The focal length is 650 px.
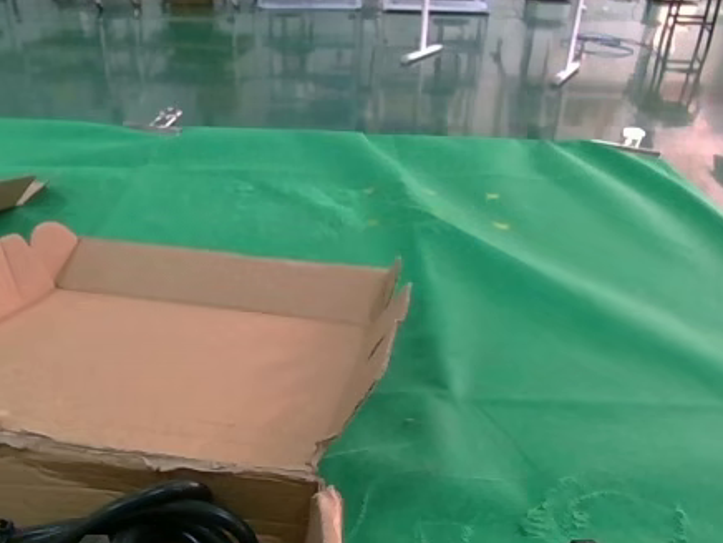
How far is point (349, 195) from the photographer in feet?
1.914

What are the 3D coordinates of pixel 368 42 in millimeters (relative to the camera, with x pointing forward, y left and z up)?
(3747, -37, 1304)

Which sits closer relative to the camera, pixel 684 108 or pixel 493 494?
pixel 493 494

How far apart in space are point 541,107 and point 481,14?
5.311 ft

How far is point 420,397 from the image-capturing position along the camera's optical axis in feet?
1.192

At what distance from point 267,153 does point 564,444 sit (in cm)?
43.7

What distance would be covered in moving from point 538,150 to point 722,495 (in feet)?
1.436

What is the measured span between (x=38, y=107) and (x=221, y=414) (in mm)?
3078

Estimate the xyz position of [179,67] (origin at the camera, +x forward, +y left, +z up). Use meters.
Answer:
(3.399, 0.962, 1.077)

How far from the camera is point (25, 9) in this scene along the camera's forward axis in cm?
448.6

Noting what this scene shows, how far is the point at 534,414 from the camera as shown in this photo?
0.354 m

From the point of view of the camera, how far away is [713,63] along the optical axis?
137.54 inches

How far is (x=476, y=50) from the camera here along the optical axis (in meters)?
3.607

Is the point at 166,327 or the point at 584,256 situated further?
the point at 584,256

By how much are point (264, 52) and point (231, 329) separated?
345.0 centimetres

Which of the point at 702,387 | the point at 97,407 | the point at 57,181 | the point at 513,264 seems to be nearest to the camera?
the point at 97,407

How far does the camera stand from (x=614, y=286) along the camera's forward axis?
0.467 meters

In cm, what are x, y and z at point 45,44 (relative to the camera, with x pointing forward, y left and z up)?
(374.9, 187.4, 134.9)

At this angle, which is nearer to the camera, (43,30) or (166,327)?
(166,327)

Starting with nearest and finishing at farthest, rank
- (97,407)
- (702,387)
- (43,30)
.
(97,407) < (702,387) < (43,30)

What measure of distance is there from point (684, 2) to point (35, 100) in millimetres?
3943

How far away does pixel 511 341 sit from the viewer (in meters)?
0.408

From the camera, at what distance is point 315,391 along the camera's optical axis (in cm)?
34.0
